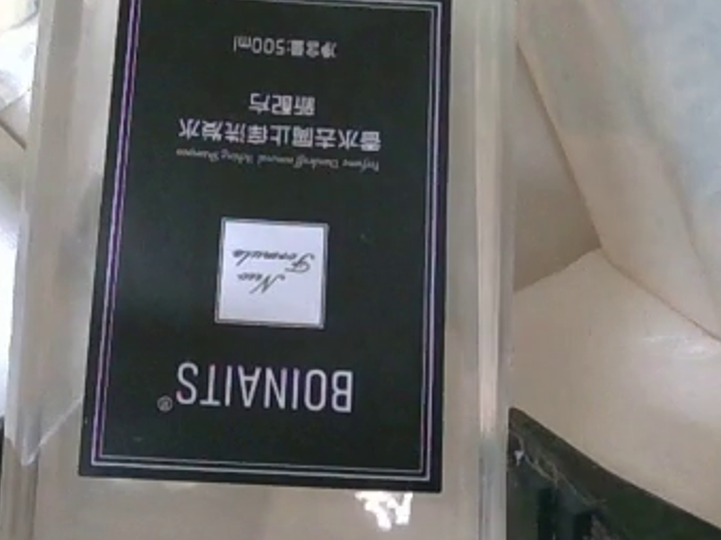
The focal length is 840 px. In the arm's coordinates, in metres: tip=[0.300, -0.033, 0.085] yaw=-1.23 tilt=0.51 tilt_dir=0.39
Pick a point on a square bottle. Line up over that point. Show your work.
Square bottle: at (271, 234)
Spot straight below the gripper: (266, 420)
Error right in the picture ≈ 0.002 m
Error up in the picture ≈ 0.039 m
Picture right, in the arm's axes = (cos(yaw), sin(yaw)) = (cos(-1.23), sin(-1.23)) = (0.334, -0.942)
Picture up, in the arm's axes = (-sin(yaw), cos(yaw)) = (0.942, 0.334)
Move = error right × picture right + error up × picture up = 0.002 × (0.334, -0.942) + 0.039 × (0.942, 0.334) = (0.037, 0.011) m
New position = tip + move = (0.300, -0.033) + (0.037, 0.011) = (0.337, -0.022) m
Length of the move = √(0.037² + 0.011²) = 0.039 m
Lined up before moving (within 0.02 m)? 0.039 ≥ 0.02, so no
